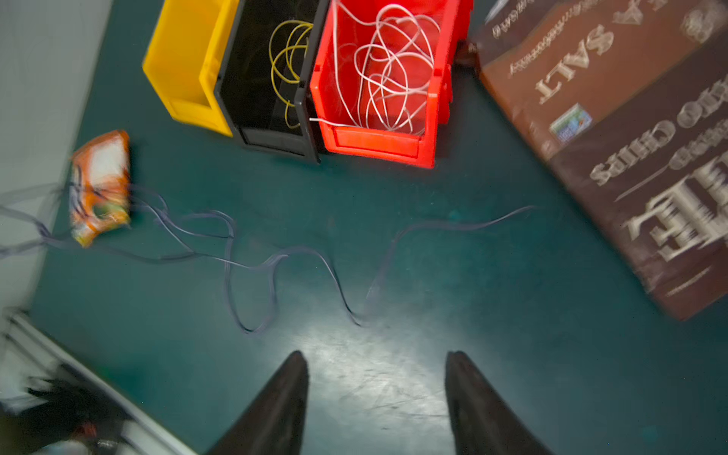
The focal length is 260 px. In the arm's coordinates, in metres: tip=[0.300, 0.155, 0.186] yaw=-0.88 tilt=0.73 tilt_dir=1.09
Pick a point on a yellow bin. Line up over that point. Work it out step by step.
Yellow bin: pixel (185, 51)
Spot straight below the gripper: (431, 310)
Offset right in the image ≈ -0.310 m
Offset up in the image ≈ 0.308 m
Image right, in the arm's axes = (cos(yaw), sin(yaw)) = (cos(-0.88), sin(-0.88)) = (0.637, -0.771)
Image up, in the arm's axes = (-sin(yaw), cos(yaw)) = (0.771, 0.637)
Move = offset right · image right + offset up · image up = -0.310 · (0.637, -0.771) + 0.308 · (0.771, 0.637) = (0.040, 0.435) m
Target = tip + move = (0.300, 0.155) + (0.040, 0.435) = (0.340, 0.590) m
Distance to move = √(0.040² + 0.435²) = 0.437 m
Lined up before moving (within 0.02 m)? 0.437 ≥ 0.02, so no
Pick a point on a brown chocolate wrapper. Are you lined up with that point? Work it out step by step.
Brown chocolate wrapper: pixel (605, 76)
Spot straight below the gripper: (431, 310)
Offset right in the image ≈ 0.152 m
Offset up in the image ≈ 0.186 m
Image right, in the arm's axes = (cos(yaw), sin(yaw)) = (cos(-0.88), sin(-0.88)) = (0.637, -0.771)
Image up, in the arm's axes = (-sin(yaw), cos(yaw)) = (0.771, 0.637)
Move = offset right · image right + offset up · image up = 0.152 · (0.637, -0.771) + 0.186 · (0.771, 0.637) = (0.240, 0.001) m
Target = tip + move = (0.300, 0.155) + (0.240, 0.001) = (0.540, 0.156) m
Distance to move = √(0.240² + 0.001²) = 0.240 m
Lined up (within 0.02 m)? 0.240 ≥ 0.02, so no
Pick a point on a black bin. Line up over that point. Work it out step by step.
Black bin: pixel (254, 111)
Spot straight below the gripper: (431, 310)
Offset right in the image ≈ -0.208 m
Offset up in the image ≈ 0.221 m
Image right, in the arm's axes = (cos(yaw), sin(yaw)) = (cos(-0.88), sin(-0.88)) = (0.637, -0.771)
Image up, in the arm's axes = (-sin(yaw), cos(yaw)) = (0.771, 0.637)
Move = offset right · image right + offset up · image up = -0.208 · (0.637, -0.771) + 0.221 · (0.771, 0.637) = (0.038, 0.301) m
Target = tip + move = (0.300, 0.155) + (0.038, 0.301) = (0.338, 0.456) m
Distance to move = √(0.038² + 0.301²) = 0.303 m
Lined up before moving (within 0.02 m)? 0.303 ≥ 0.02, so no
